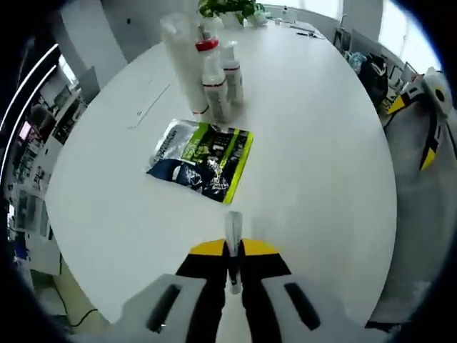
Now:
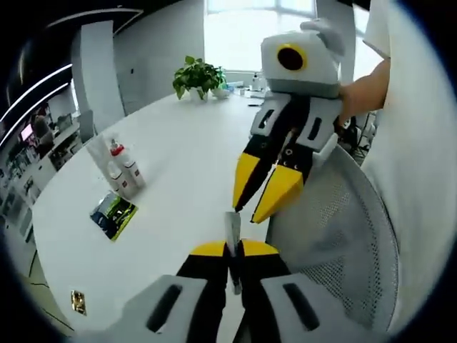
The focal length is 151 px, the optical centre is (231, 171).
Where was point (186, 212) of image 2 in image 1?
[328, 135]
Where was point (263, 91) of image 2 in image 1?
[298, 24]
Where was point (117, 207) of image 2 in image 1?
[207, 142]
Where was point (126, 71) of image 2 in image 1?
[120, 23]
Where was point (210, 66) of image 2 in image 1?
out of view
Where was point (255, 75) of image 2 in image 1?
[286, 8]
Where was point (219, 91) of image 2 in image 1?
[256, 18]
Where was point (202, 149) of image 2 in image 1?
[291, 66]
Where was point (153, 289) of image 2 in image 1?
on the gripper
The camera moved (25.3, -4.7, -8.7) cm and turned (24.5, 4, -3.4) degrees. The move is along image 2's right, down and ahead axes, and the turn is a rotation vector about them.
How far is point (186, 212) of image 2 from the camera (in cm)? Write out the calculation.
Same point in image 1: (328, 135)
Lens distortion: too large to triangulate
Depth by eye: about 31.8 cm
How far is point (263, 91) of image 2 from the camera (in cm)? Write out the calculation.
Same point in image 1: (298, 24)
Lens distortion: too large to triangulate
Depth by eye: about 127.9 cm
